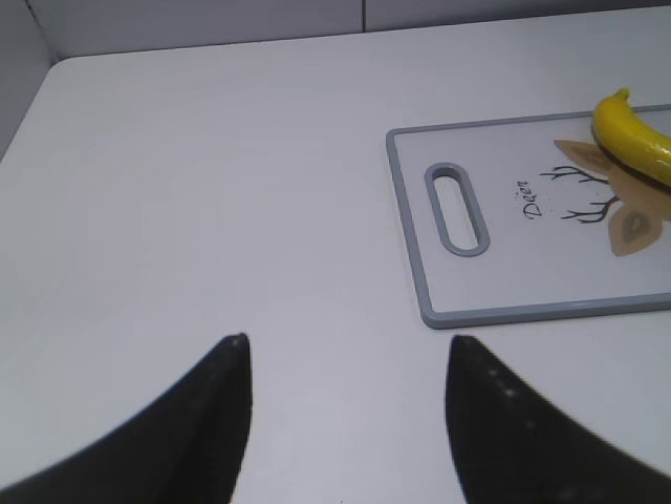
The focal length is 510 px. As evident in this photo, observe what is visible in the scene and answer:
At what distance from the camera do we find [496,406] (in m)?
0.086

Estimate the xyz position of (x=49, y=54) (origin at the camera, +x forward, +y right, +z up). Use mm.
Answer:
(642, -357, 226)

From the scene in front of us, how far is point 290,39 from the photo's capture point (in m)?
0.662

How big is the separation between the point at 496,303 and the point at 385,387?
0.348 ft

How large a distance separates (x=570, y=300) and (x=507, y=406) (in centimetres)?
33.2

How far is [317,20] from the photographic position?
2.132 ft

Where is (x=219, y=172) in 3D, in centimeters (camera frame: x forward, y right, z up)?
(50.2, -11.6, 6.2)

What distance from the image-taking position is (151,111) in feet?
1.874

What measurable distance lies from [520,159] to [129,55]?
490 mm

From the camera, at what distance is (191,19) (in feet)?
2.081

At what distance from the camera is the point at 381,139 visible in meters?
0.523

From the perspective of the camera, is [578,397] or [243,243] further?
[243,243]

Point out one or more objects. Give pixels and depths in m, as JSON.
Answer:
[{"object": "board", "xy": [502, 274], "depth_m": 0.401}]

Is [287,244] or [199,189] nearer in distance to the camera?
[287,244]

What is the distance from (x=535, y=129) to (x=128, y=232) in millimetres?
397

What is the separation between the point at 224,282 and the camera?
41.6cm

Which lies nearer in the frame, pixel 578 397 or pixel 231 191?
pixel 578 397

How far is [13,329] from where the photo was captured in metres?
0.398
